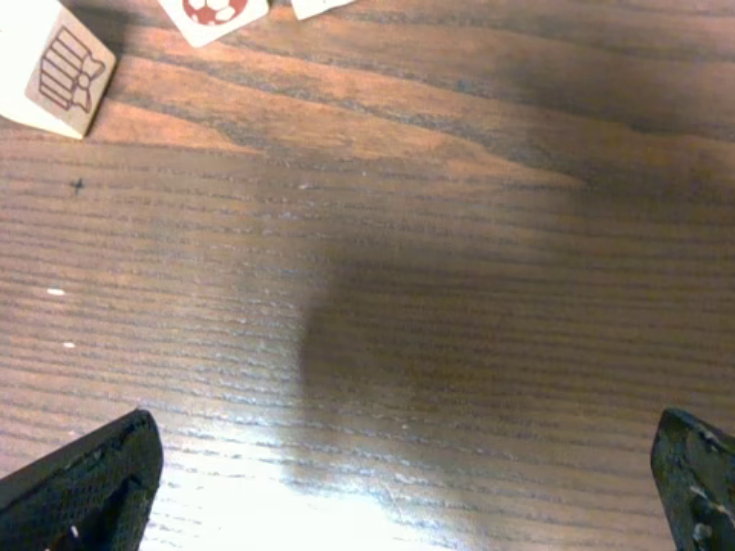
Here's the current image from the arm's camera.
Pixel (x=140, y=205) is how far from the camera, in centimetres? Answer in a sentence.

The camera is separated from pixel (x=140, y=205) by 16.2 centimetres.

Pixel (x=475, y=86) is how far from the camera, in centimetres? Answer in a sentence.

The camera is separated from pixel (x=475, y=86) by 15.5 centimetres.

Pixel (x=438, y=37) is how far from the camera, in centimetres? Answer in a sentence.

The camera is separated from pixel (x=438, y=37) by 16.0 centimetres.

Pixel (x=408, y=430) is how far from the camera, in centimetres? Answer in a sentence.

The camera is separated from pixel (x=408, y=430) by 14.1 centimetres.

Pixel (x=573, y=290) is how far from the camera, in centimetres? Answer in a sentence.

The camera is separated from pixel (x=573, y=290) by 14.2 centimetres.

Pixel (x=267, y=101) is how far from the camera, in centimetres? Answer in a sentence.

The camera is separated from pixel (x=267, y=101) by 16.3 centimetres.

